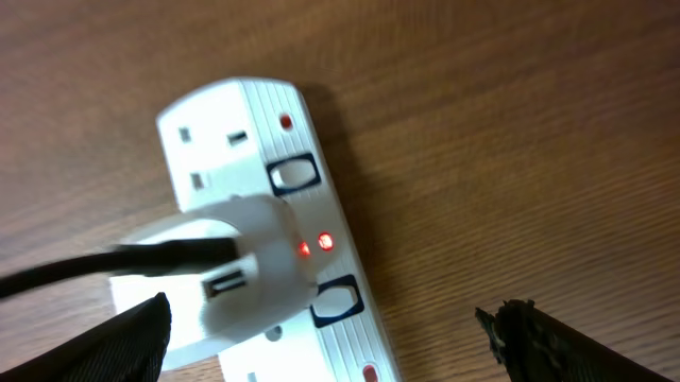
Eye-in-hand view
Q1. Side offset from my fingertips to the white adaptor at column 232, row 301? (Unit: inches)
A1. left 1.3

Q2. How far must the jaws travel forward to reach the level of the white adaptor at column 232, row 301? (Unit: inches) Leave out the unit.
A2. 0.5

